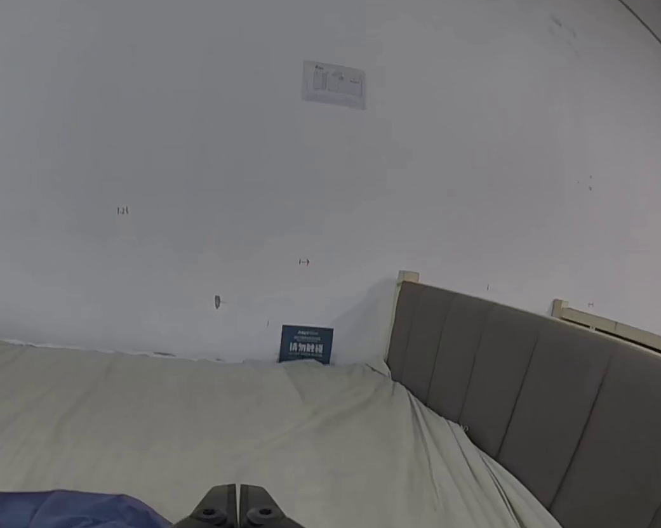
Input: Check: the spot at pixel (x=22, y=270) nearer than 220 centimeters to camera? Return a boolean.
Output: true
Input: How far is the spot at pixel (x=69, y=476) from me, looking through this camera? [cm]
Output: 35.7
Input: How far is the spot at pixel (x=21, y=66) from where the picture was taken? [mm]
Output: 901
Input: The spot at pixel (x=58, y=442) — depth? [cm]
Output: 42.4
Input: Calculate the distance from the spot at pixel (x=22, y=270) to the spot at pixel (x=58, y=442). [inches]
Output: 33.9
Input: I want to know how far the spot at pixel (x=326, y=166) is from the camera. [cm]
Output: 119.9
